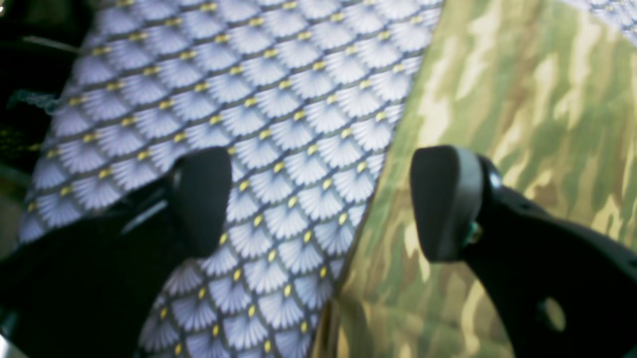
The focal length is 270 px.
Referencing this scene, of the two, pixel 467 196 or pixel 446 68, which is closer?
pixel 467 196

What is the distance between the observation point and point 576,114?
0.642ft

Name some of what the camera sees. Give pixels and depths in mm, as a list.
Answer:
- fan-scale cloth (249, 100): 205 mm
- T-shirt (498, 125): 198 mm

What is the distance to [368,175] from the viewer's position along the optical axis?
19.9 centimetres

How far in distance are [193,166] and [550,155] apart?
23.3 centimetres

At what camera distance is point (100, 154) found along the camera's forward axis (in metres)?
0.204

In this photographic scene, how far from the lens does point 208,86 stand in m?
0.206

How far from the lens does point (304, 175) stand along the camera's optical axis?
7.85 inches

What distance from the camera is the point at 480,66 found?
0.203 m

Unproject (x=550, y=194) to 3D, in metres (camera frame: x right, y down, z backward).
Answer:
(0.162, 0.009, -0.192)

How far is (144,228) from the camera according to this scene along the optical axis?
6.5 cm

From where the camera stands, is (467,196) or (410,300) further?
(410,300)

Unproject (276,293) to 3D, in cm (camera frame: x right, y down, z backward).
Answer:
(-3.4, 8.0, -19.4)

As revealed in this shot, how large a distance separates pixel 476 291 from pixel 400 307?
5.4 cm

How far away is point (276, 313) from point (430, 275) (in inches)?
4.44

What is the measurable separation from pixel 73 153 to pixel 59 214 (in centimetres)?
4.7

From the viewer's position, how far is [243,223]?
197 millimetres
